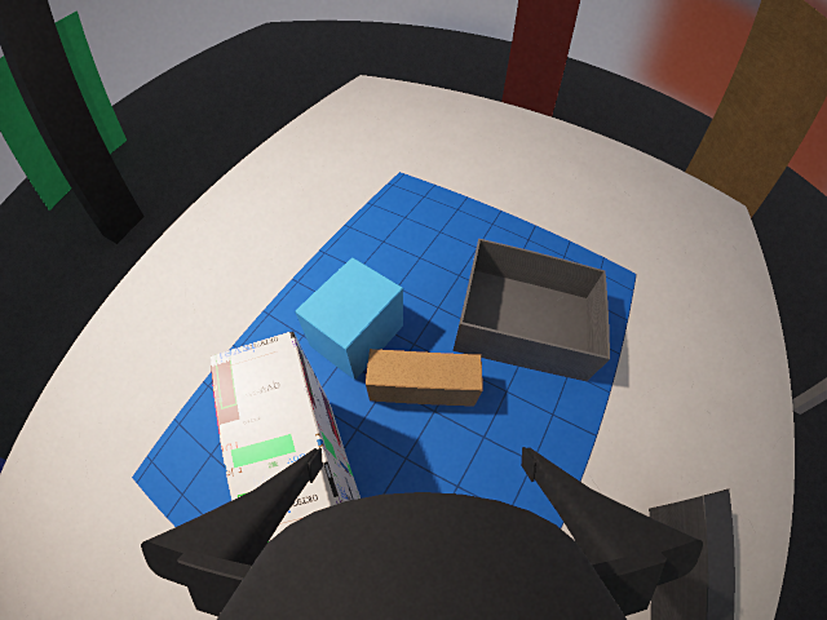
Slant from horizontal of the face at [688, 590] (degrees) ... 90
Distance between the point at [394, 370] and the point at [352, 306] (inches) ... 2
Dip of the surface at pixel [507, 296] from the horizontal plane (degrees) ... 0
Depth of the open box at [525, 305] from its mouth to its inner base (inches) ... 2
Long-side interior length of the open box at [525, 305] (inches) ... 5
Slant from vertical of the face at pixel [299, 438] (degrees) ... 90
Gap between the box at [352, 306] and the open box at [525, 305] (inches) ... 2
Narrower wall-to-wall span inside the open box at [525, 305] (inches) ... 4
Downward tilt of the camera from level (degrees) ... 56
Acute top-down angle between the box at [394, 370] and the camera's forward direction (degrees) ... 89
